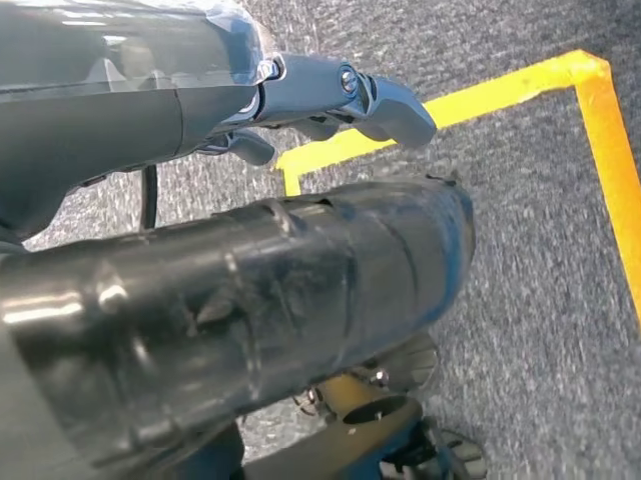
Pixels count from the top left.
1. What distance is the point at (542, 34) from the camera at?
26.0 centimetres
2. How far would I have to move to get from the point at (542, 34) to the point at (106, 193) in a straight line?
32.7 centimetres
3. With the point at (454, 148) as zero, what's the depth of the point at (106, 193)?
6.2 centimetres
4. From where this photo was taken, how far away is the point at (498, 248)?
27.6 centimetres
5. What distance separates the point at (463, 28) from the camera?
27.1 centimetres
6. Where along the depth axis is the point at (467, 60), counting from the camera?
27.2 centimetres
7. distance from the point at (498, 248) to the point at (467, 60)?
12.1 centimetres
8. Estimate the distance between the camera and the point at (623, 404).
26.5 centimetres
